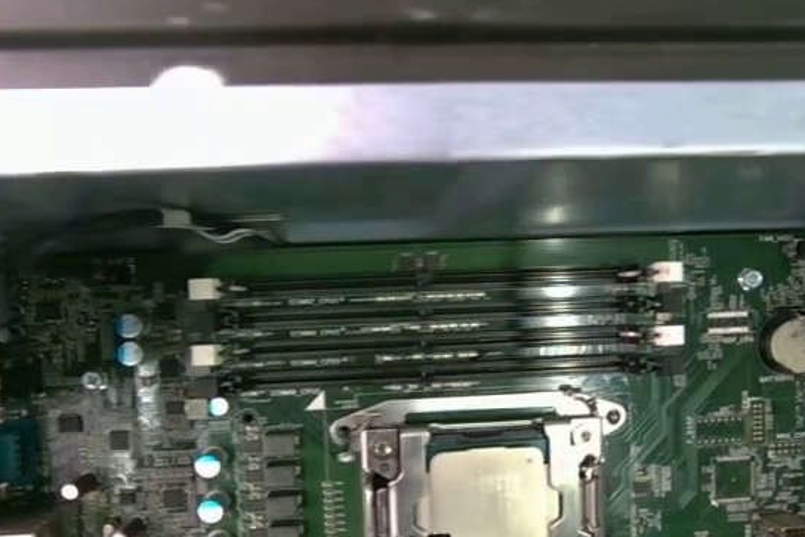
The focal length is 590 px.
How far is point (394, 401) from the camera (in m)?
0.20
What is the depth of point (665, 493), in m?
0.21
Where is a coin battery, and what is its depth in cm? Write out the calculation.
Pixel: (799, 345)
Edge pixels: (792, 314), (792, 373)
Size in pixels = 373 - 314 = 59 px
Physical size: about 2.1 cm
Distance from the camera = focal length * physical size / size in pixels = 590 * 2.1 / 59 = 21.0 cm
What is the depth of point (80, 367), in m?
0.20
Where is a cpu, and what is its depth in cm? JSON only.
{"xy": [493, 508], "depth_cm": 19.8}
